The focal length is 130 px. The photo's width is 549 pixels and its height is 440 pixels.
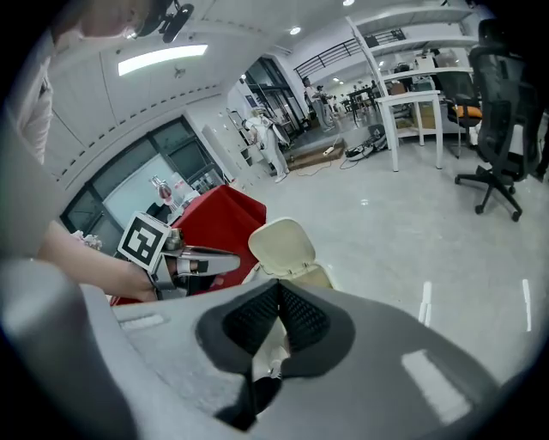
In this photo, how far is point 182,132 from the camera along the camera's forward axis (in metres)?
2.361

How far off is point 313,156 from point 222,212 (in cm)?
252.5

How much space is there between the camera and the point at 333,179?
163.9 centimetres

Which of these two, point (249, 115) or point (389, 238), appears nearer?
point (389, 238)

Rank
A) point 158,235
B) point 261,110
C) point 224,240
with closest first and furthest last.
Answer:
point 158,235, point 224,240, point 261,110

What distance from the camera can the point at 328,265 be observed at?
83.0 cm

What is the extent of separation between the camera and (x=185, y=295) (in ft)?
0.570

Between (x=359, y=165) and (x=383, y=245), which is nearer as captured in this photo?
(x=383, y=245)

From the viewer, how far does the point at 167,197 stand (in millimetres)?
475

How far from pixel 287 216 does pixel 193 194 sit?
6.133 feet

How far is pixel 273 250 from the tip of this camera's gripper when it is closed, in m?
0.333

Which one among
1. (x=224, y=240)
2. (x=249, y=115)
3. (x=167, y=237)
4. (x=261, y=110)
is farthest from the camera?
(x=261, y=110)

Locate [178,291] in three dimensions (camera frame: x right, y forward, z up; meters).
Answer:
(-0.159, 0.161, -0.120)

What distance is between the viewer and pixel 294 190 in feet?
6.482

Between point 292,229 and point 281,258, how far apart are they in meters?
0.135

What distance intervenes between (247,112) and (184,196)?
2.560 metres

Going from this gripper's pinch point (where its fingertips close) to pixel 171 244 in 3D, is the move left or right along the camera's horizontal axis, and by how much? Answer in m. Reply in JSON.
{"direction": "left", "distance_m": 0.161}

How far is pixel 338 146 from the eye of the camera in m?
2.176

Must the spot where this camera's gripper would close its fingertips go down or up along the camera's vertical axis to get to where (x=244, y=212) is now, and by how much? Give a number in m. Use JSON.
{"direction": "up", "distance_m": 0.065}

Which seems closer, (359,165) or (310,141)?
(359,165)

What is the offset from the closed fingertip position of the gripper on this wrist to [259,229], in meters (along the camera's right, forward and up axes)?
(-0.049, 0.278, 0.016)

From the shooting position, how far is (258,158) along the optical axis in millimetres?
3040

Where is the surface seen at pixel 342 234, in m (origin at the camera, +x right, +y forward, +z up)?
(0.506, 0.961, -0.139)

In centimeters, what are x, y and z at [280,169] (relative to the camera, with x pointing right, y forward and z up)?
(3.4, 260.9, 96.9)

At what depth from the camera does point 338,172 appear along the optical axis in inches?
67.20

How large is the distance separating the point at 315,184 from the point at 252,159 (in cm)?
184.0

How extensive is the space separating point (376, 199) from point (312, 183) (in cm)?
97.4
